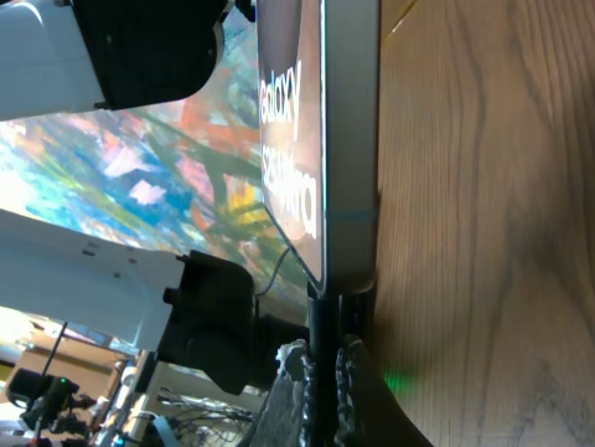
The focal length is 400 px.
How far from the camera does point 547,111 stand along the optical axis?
0.28m

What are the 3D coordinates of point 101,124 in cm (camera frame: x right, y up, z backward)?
(-51.0, 25.6, -106.3)

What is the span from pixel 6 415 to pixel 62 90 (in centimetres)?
122.5

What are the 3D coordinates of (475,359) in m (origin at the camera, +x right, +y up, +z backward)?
(0.111, -0.085, -0.245)

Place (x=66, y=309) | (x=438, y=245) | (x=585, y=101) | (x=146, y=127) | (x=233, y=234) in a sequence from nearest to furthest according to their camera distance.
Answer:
(x=585, y=101) → (x=66, y=309) → (x=438, y=245) → (x=146, y=127) → (x=233, y=234)

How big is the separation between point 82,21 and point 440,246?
278 millimetres

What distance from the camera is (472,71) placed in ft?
1.26

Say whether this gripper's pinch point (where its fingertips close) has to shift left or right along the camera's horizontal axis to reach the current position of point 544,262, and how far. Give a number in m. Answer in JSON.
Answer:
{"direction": "right", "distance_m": 0.141}

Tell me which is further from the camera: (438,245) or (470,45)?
(470,45)

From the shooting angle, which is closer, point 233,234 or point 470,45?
point 470,45

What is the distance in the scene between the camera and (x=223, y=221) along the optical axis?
1.32 metres

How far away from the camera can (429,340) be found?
290 millimetres

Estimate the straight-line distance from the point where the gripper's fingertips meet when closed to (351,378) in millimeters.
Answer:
21

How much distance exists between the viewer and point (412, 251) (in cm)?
35.7

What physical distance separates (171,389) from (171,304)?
1262 millimetres

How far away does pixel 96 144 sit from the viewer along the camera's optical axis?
3.727 feet

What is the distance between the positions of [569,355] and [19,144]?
144.2cm

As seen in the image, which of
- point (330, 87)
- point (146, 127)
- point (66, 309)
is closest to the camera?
point (330, 87)

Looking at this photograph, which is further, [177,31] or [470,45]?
[470,45]

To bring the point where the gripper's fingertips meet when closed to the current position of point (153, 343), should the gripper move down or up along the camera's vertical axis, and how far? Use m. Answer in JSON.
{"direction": "down", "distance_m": 0.050}

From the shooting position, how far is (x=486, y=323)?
0.25 m

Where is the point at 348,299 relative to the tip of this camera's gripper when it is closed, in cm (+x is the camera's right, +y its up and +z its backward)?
(4.6, -3.9, -28.9)

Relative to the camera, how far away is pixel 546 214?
24.1cm

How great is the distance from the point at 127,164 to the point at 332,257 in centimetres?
123.4

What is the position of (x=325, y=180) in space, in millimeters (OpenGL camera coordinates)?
(4, 7, -63)

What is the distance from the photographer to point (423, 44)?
20.67 inches

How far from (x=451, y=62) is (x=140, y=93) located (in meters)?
0.35
